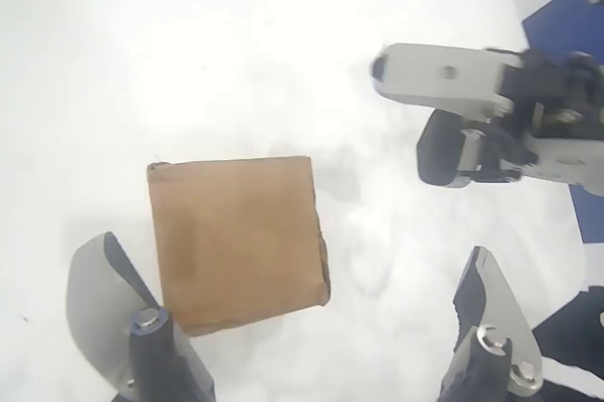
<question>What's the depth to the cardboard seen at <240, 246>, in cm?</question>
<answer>14.9</answer>
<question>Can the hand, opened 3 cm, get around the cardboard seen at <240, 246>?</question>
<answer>nope</answer>
